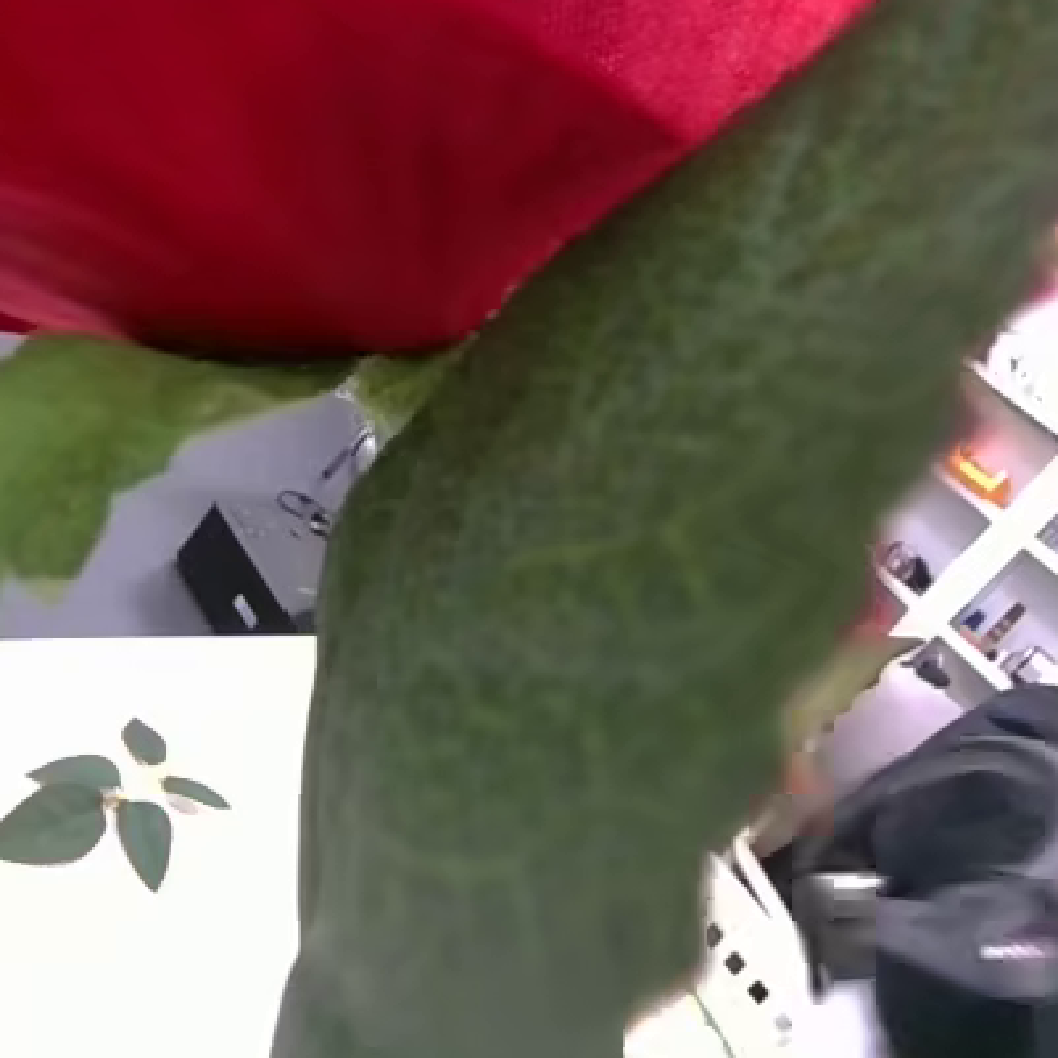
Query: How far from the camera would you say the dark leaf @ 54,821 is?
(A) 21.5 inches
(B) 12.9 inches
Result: A
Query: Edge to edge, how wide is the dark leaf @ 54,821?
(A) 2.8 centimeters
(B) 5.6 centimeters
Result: B
